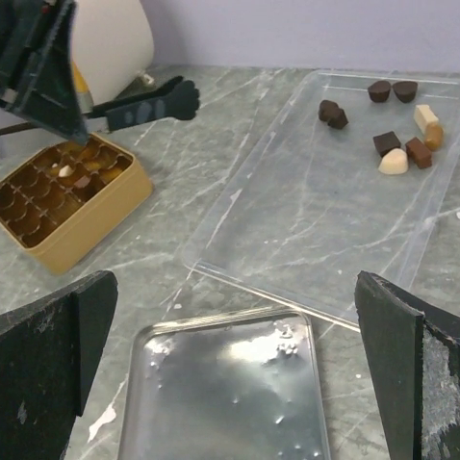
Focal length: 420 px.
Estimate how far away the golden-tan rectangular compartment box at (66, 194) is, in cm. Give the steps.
Real span ≈ 18.2 cm
Opposite edges: (16, 241), (120, 146)
Span in pixels = √((120 - 16)² + (241 - 146)²) = 141 px
Depth = focal length × real span / span in pixels = 420 × 18.2 / 141 = 54.2 cm
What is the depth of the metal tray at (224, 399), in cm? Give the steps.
Real span ≈ 18.7 cm
Opposite edges: (128, 384), (319, 384)
Span in pixels = 319 - 128 = 191 px
Depth = focal length × real span / span in pixels = 420 × 18.7 / 191 = 41.1 cm
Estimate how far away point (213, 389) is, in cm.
38.8
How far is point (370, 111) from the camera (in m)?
0.573
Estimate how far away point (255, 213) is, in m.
0.513
